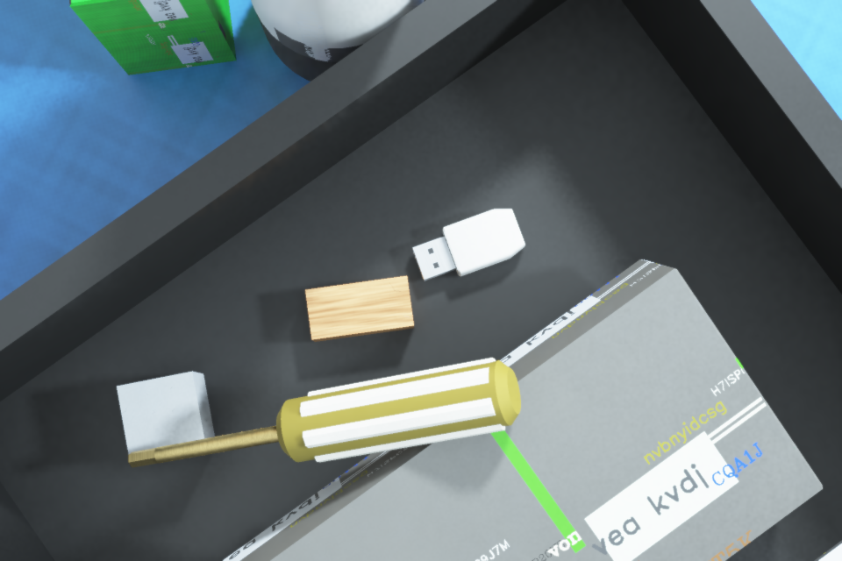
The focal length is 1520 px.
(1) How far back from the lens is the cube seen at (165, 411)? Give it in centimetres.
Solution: 50.3
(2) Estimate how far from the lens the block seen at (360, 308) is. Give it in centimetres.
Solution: 51.7
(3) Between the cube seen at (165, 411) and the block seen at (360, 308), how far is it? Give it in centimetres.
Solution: 7.3
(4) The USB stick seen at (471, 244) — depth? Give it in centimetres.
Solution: 52.3
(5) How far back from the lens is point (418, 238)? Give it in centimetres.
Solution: 53.3
